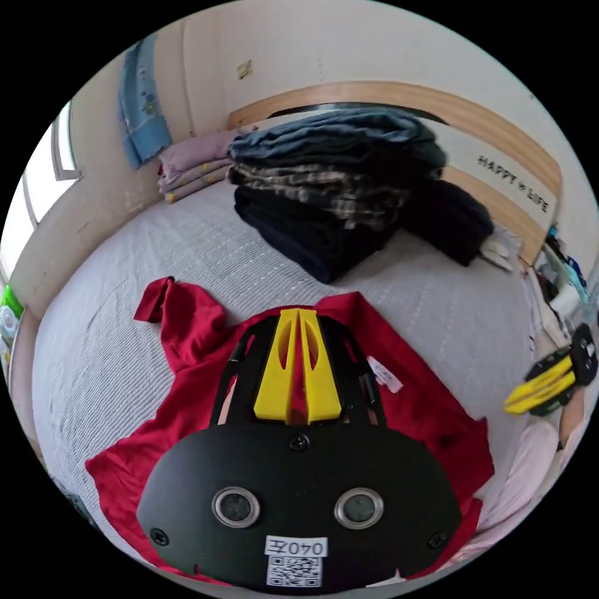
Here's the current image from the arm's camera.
> I want to know how far point <208, 344> is from point <329, 153>. Answer in cm. Format: JSON
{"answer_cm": 33.9}
> Can you tell if point <262, 405> is closer to the camera than point <217, 269>? Format: JSON
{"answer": true}
> Point <262, 405> to point <355, 387>, how far (cm)? Format: JSON
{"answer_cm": 4.0}
> How far back from the lens is point <168, 173> (cm)? Format: JSON
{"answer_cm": 70.6}
> Camera-to-point <355, 387> range (cm)? Format: JSON
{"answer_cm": 7.0}
